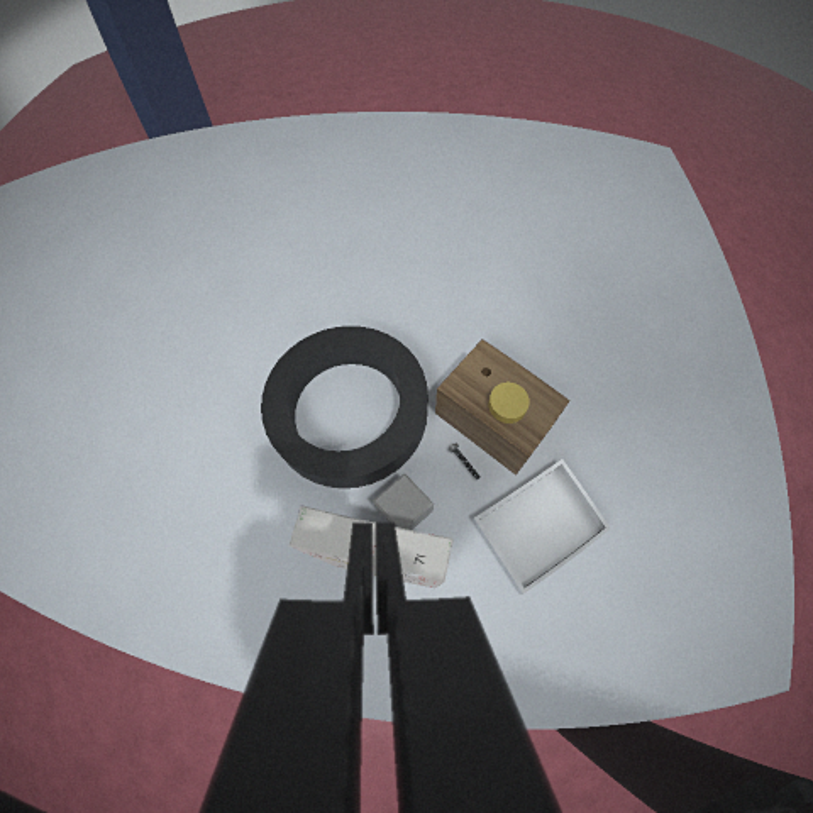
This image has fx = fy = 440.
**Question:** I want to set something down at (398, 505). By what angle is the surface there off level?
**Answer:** 0°

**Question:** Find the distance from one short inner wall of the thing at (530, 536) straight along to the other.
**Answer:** 2.6 inches

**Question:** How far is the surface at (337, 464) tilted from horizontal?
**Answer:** 0°

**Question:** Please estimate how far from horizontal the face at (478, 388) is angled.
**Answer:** 0°

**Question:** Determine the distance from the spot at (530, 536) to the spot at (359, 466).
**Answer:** 4.6 inches

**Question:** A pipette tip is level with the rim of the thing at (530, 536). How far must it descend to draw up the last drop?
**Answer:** 0.3 inches

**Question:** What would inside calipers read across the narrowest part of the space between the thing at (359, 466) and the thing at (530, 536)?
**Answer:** 2.3 inches

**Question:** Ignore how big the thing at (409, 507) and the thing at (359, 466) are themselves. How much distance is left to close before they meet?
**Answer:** 0.4 inches

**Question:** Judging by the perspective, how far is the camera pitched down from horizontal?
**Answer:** 65°

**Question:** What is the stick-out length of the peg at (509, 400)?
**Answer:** 0.3 inches

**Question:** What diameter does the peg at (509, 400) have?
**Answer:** 0.9 inches

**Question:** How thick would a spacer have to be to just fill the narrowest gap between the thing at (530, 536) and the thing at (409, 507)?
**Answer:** 1.0 inches

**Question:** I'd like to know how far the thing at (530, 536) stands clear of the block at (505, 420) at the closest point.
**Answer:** 0.4 inches

